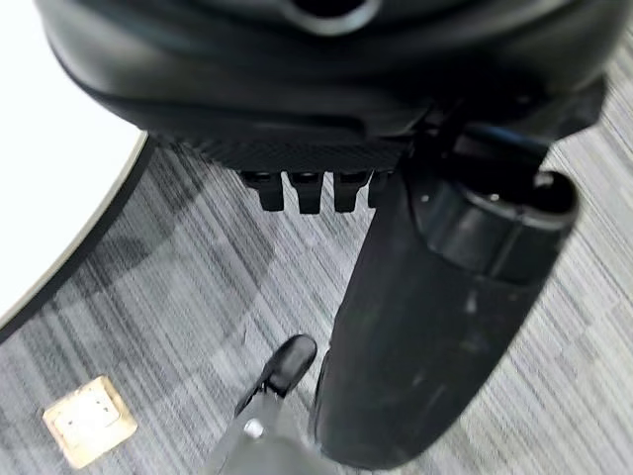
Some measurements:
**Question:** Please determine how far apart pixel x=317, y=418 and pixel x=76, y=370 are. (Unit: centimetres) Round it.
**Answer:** 65 centimetres.

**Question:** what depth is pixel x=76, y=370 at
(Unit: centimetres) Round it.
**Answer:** 53 centimetres.

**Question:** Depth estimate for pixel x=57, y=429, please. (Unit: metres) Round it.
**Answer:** 0.50 metres.

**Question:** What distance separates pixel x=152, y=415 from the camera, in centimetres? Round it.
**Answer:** 53 centimetres.

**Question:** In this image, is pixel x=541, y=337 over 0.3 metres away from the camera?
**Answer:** Yes.

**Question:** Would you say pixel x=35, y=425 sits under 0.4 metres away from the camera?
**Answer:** No.

